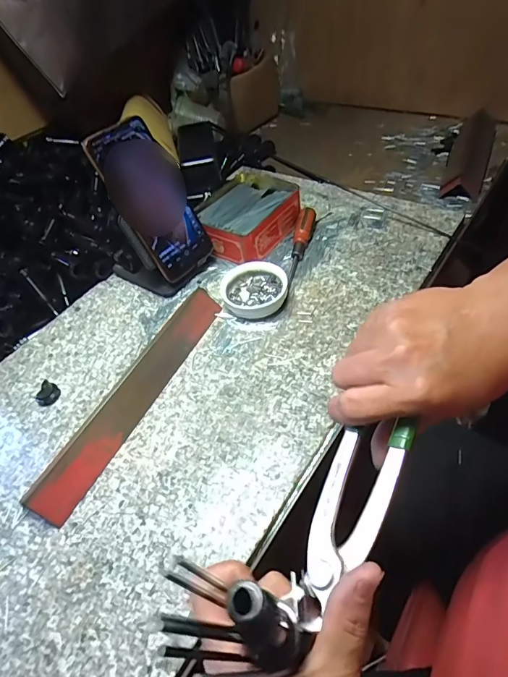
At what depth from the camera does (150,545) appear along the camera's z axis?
320 millimetres

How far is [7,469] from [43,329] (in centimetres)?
18.2

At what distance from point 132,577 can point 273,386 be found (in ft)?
0.63

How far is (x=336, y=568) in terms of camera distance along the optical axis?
0.21 meters

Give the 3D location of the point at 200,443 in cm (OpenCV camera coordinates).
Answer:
(-4.7, 9.3, 37.0)

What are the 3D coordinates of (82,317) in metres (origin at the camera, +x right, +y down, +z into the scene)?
(-0.207, -0.025, 0.508)

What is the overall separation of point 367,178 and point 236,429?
19.04 inches

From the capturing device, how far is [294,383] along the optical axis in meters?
0.40

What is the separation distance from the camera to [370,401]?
23.7cm

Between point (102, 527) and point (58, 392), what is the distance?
0.16 meters

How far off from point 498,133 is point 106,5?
2.070ft

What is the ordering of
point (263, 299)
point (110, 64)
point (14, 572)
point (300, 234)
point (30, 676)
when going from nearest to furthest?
point (30, 676) → point (14, 572) → point (263, 299) → point (300, 234) → point (110, 64)

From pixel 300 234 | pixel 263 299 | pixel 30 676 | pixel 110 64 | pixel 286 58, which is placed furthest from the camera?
pixel 286 58

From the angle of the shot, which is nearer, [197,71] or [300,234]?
[300,234]

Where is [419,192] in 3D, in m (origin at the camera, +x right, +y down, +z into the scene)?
(0.245, -0.217, 0.622)

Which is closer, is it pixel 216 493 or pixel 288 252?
pixel 216 493

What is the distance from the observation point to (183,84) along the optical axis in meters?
0.75

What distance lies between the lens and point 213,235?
1.681 feet

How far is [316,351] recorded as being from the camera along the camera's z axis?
1.380ft

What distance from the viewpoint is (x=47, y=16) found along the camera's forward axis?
498mm

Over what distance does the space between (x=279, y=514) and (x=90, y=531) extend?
15.1 centimetres

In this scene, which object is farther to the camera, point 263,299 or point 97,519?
point 263,299

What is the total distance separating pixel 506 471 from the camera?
1.805 feet
